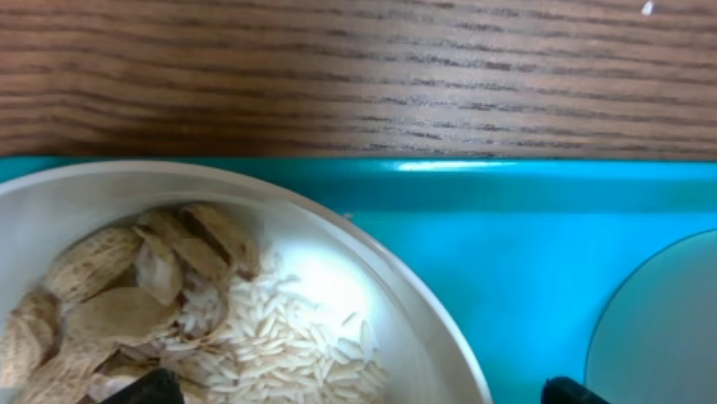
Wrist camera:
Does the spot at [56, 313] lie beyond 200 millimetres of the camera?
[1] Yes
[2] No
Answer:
2
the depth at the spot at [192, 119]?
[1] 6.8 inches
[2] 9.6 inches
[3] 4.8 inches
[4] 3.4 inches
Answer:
3
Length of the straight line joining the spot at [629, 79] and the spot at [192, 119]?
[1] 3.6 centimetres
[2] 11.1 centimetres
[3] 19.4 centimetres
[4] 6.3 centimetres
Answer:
2
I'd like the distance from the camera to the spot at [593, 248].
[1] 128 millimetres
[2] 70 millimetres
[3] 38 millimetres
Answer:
1
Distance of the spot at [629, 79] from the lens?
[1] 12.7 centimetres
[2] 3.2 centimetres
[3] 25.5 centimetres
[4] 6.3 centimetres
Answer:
1
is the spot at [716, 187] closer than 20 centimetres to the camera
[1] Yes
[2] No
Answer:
1
